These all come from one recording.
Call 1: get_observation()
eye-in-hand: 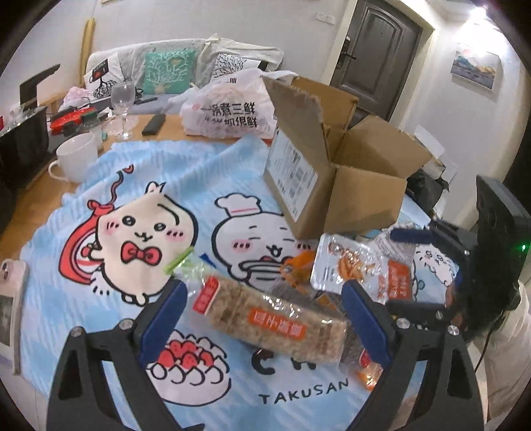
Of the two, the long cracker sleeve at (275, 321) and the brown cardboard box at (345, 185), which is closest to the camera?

long cracker sleeve

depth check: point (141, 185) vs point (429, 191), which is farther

point (429, 191)

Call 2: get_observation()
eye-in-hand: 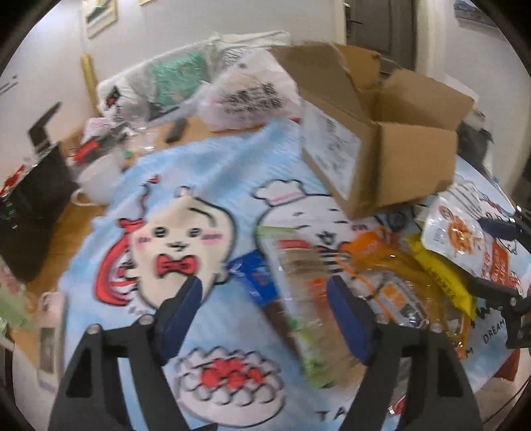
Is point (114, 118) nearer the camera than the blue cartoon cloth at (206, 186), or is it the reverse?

blue cartoon cloth at (206, 186)

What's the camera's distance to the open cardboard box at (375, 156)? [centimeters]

14.7

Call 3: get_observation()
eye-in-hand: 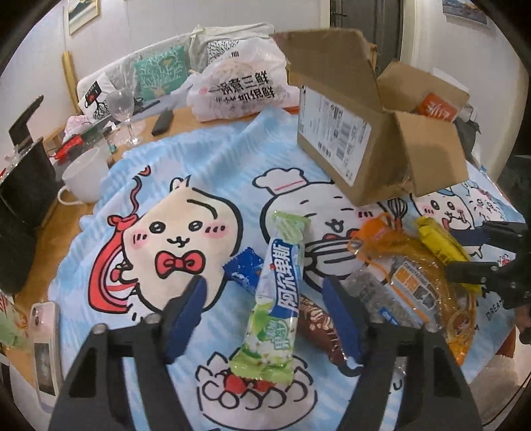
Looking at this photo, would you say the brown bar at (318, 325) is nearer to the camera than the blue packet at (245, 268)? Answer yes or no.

Yes

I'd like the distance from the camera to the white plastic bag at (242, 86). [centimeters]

31.1

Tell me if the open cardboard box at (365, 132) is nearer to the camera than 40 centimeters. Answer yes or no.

Yes

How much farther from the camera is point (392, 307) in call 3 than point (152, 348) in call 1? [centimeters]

6.7

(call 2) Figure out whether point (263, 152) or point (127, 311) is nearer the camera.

point (127, 311)

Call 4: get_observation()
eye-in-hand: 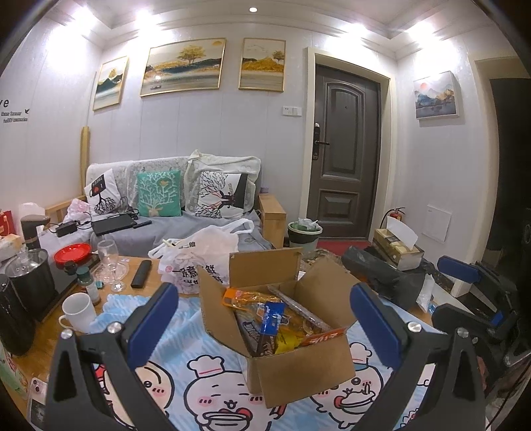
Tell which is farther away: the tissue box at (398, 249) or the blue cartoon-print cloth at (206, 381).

tissue box

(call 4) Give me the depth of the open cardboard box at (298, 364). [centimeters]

20.5

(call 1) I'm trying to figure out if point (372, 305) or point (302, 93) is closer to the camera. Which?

point (372, 305)

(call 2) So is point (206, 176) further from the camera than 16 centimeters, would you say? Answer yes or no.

Yes

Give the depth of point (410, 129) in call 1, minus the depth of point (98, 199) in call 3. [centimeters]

139.6

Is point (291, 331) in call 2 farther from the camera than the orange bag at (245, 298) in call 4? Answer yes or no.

No

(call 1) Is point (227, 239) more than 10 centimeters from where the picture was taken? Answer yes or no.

Yes

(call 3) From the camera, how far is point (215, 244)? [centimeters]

18.4

